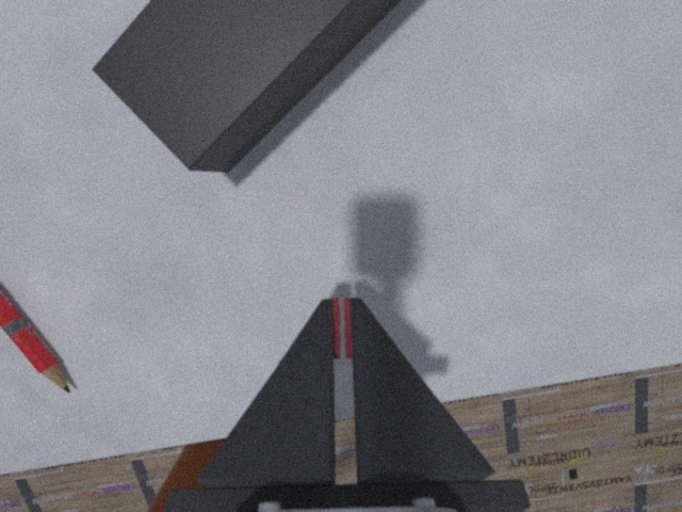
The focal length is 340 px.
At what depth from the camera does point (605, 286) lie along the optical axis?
0.181 metres

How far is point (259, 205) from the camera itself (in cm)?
17.2

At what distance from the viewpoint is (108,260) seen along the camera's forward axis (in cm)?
17.9

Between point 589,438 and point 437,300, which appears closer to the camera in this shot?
point 437,300

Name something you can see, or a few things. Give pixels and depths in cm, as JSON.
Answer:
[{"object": "block", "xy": [229, 67], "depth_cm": 11.6}, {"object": "pencil", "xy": [30, 342], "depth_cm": 18.2}]

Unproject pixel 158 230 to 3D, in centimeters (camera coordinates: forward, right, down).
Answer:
(17.5, -9.5, -1.3)

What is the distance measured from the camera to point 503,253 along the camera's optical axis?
6.98 inches

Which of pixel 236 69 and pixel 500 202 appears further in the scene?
pixel 500 202

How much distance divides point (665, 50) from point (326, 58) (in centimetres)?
15.8

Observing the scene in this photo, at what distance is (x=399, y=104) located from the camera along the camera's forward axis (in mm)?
161

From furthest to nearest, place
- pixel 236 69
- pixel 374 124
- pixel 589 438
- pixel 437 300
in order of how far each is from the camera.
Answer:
pixel 589 438
pixel 437 300
pixel 374 124
pixel 236 69

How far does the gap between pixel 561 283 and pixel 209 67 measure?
19.3cm

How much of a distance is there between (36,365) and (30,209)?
8.4 centimetres

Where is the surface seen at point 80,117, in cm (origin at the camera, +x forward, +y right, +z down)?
(16.3, -12.6, -6.7)

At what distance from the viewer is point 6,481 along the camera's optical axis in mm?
975

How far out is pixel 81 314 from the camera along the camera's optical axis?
186 mm

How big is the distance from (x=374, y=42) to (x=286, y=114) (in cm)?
5.2

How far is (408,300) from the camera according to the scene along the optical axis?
18.3 centimetres
